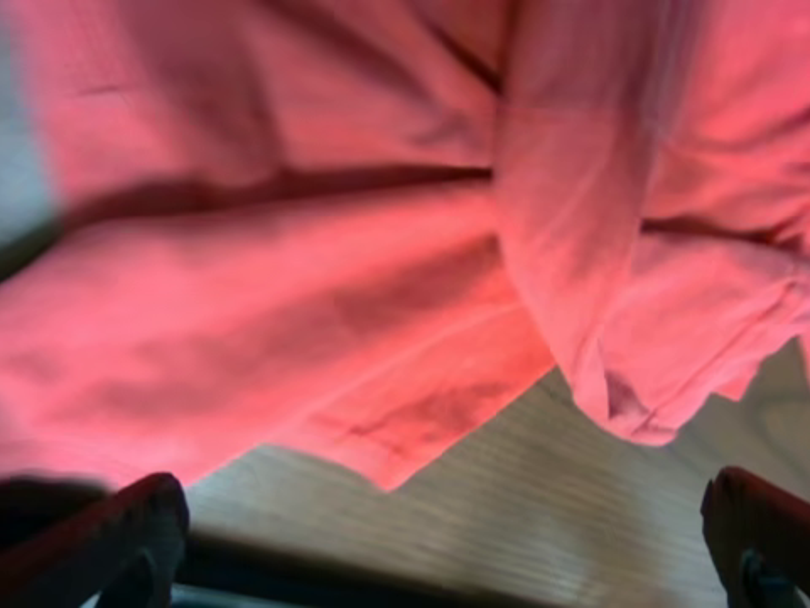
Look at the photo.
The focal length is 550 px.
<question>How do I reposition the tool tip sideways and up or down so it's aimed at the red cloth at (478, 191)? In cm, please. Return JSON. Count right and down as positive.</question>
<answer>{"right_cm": 1.1, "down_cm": -2.8}</answer>
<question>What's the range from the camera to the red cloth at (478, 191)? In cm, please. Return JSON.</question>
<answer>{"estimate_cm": 17.4}</answer>
